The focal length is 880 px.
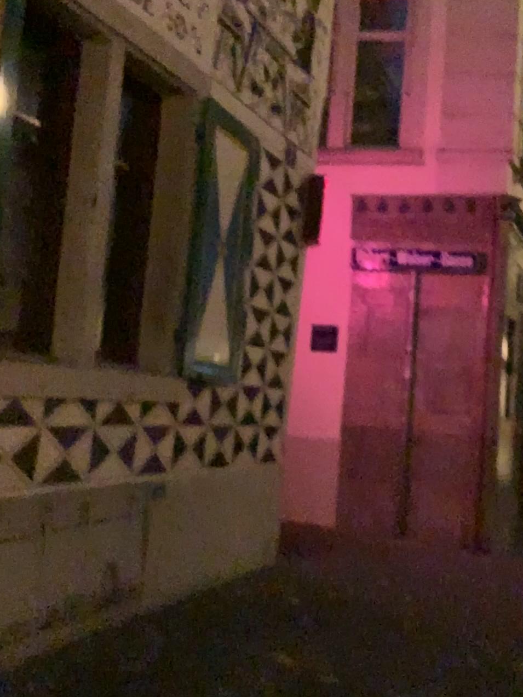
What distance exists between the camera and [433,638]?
4.85 m

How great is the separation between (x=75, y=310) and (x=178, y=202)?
3.42 ft

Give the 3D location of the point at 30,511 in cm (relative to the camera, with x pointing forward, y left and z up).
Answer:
(384, 99, -70)

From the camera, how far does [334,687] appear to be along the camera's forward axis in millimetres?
3815

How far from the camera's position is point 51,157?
4.17m

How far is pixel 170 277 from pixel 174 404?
718mm

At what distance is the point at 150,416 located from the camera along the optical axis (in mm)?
4749

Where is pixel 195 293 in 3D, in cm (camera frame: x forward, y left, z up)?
(494, 37, 31)

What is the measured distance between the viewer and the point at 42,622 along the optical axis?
3.91m

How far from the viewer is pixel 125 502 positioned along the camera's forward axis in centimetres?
460

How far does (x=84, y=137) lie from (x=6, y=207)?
97cm

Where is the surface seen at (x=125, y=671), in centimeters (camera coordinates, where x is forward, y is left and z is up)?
(380, 58, -137)

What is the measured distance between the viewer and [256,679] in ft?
12.6

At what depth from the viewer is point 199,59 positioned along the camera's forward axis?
15.8 ft

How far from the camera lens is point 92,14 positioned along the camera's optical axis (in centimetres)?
397
